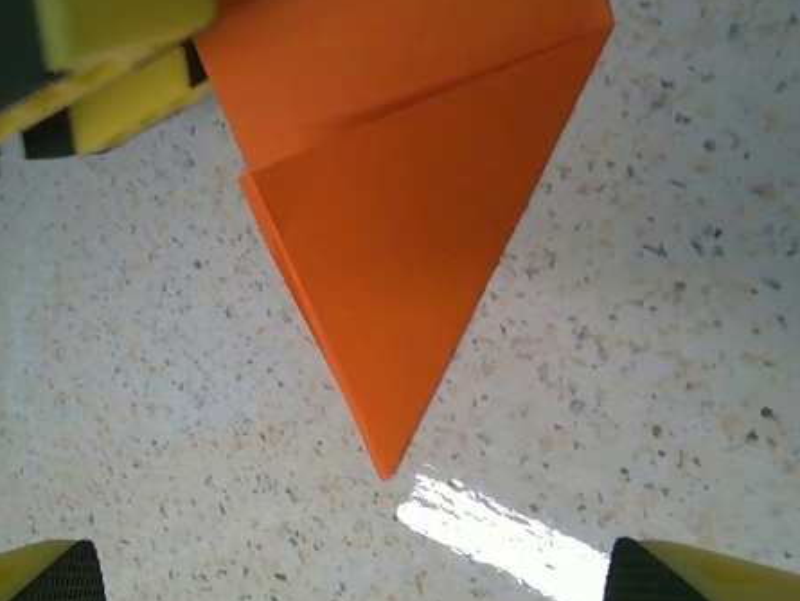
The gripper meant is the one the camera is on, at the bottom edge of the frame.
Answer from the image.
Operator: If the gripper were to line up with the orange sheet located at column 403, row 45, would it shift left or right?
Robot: To center on the orange sheet located at column 403, row 45, the arm must translate right.
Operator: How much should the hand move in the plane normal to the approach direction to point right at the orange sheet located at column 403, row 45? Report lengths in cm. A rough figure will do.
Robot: The in-plane displacement from the gripper axis to the orange sheet located at column 403, row 45 amounts to 1 cm right and 6 cm up.
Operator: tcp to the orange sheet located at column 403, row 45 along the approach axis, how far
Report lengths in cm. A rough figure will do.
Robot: Depth-wise, along the approach, the orange sheet located at column 403, row 45 lies in front of the fingers by 11 cm.
